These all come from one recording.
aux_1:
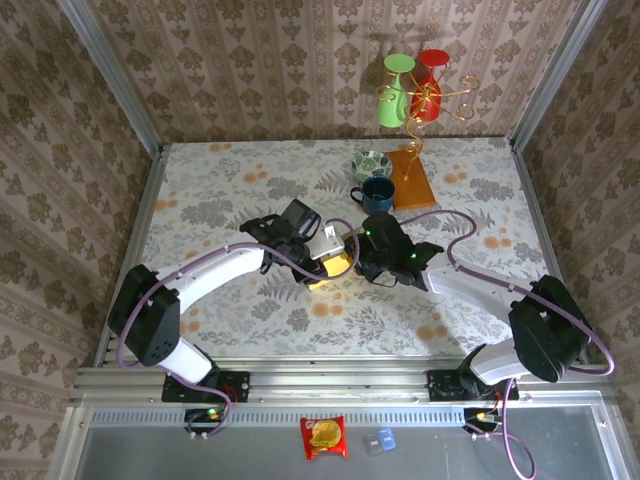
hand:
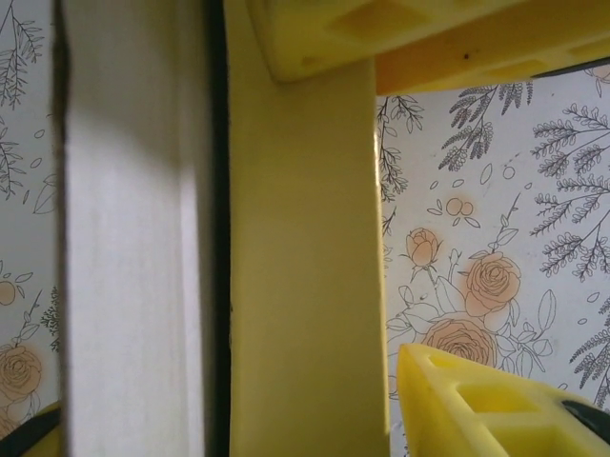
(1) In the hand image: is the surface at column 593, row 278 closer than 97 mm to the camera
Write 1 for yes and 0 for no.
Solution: 0
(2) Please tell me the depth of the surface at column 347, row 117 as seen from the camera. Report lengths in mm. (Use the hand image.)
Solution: 60 mm
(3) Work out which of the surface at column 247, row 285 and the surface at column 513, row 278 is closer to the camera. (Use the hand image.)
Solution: the surface at column 247, row 285
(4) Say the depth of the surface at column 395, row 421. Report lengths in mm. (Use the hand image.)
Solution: 187 mm
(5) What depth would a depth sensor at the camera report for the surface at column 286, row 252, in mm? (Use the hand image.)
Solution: 60 mm
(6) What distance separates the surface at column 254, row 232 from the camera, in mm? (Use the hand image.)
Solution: 61 mm
